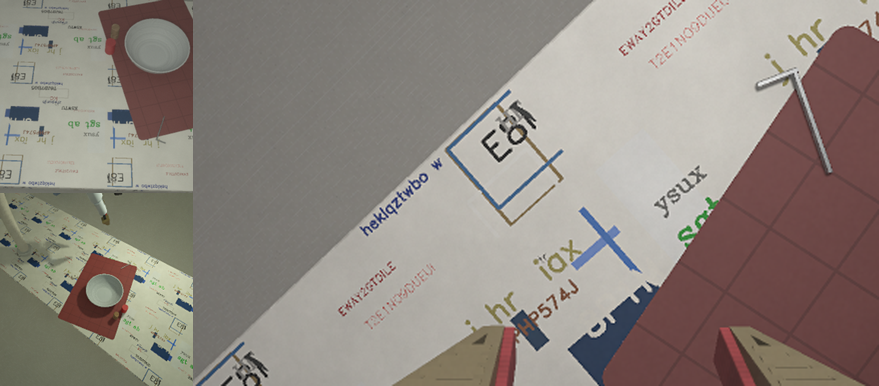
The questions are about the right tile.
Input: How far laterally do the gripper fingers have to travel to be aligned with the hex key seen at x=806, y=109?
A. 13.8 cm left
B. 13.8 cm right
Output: B. 13.8 cm right
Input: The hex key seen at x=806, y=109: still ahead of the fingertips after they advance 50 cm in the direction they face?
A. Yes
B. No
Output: B. No
